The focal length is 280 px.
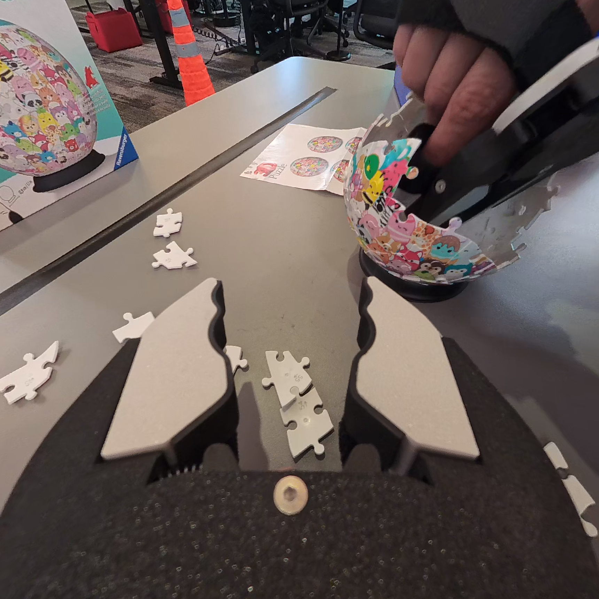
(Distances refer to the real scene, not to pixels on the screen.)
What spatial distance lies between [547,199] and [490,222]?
33 mm

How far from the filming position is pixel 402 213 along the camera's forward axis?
150 mm

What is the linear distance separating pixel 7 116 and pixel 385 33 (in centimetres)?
222.4

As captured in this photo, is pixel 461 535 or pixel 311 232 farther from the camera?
pixel 311 232

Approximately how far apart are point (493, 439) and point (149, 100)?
2.96 m

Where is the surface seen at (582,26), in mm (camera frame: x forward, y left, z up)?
(101, -100, 97)

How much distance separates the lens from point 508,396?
17.5 cm

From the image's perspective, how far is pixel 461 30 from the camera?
11.6 cm

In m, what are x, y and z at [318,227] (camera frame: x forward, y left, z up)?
(0.272, -0.018, 0.070)

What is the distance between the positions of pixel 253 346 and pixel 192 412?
0.13 meters

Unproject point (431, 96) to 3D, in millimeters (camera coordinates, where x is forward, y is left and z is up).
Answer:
(140, -65, 100)

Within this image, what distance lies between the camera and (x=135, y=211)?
0.29 m

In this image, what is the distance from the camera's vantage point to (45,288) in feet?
0.76

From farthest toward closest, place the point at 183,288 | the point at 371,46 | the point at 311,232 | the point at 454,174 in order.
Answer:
the point at 371,46, the point at 311,232, the point at 183,288, the point at 454,174

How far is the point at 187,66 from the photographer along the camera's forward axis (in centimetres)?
147.6

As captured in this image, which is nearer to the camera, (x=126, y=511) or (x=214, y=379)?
(x=126, y=511)

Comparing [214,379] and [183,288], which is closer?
[214,379]

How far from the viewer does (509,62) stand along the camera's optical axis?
0.362 feet

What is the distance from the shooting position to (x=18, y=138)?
10.20 inches

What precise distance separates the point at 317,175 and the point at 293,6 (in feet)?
9.30

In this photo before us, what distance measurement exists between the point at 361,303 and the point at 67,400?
194 millimetres

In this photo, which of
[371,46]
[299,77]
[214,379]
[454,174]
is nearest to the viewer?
[214,379]

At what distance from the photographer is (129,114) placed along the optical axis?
206.2cm
